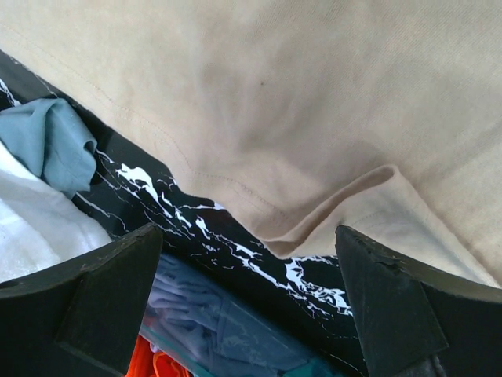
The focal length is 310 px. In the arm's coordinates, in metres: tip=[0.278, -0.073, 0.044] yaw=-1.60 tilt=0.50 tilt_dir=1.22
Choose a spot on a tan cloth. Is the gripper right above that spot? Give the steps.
Tan cloth: pixel (269, 102)
Where the gripper would land: (275, 192)
Error right in the picture: about -0.007 m
Error up in the picture: about 0.052 m
Picture right, in the arm's axes = (cos(yaw), sin(yaw)) = (cos(-1.60), sin(-1.60)) = (-0.029, -1.000)
Picture up, in the arm's axes = (-sin(yaw), cos(yaw)) = (1.000, -0.029)
Move = error right * picture right + error up * picture up = -0.007 * (-0.029, -1.000) + 0.052 * (1.000, -0.029) = (0.052, 0.005) m
Target = tip + move = (0.278, -0.073) + (0.052, 0.005) = (0.330, -0.068) m
Length of the move = sqrt(0.052^2 + 0.005^2) = 0.052 m
Lined up (within 0.02 m)? 0.052 >= 0.02, so no
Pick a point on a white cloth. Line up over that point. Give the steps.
White cloth: pixel (44, 231)
Where the gripper would land: (275, 192)
Error right in the picture: about -0.161 m
Error up in the picture: about -0.063 m
Picture right, in the arm's axes = (cos(yaw), sin(yaw)) = (cos(-1.60), sin(-1.60)) = (-0.029, -1.000)
Picture up, in the arm's axes = (-sin(yaw), cos(yaw)) = (1.000, -0.029)
Move = error right * picture right + error up * picture up = -0.161 * (-0.029, -1.000) + (-0.063) * (1.000, -0.029) = (-0.058, 0.163) m
Target = tip + move = (0.278, -0.073) + (-0.058, 0.163) = (0.220, 0.090) m
Length of the move = sqrt((-0.058)^2 + 0.163^2) = 0.173 m
Already lined up (within 0.02 m)? 0.173 >= 0.02, so no
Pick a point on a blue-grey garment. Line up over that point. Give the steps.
Blue-grey garment: pixel (44, 133)
Where the gripper would land: (275, 192)
Error right in the picture: about -0.199 m
Error up in the picture: about -0.014 m, after correcting for the viewing angle (in raw pixels, the point is above the landing spot)
Picture right, in the arm's axes = (cos(yaw), sin(yaw)) = (cos(-1.60), sin(-1.60)) = (-0.029, -1.000)
Picture up, in the arm's axes = (-sin(yaw), cos(yaw)) = (1.000, -0.029)
Move = error right * picture right + error up * picture up = -0.199 * (-0.029, -1.000) + (-0.014) * (1.000, -0.029) = (-0.008, 0.199) m
Target = tip + move = (0.278, -0.073) + (-0.008, 0.199) = (0.270, 0.126) m
Length of the move = sqrt((-0.008)^2 + 0.199^2) = 0.199 m
Already lined up (within 0.02 m)? 0.199 >= 0.02, so no
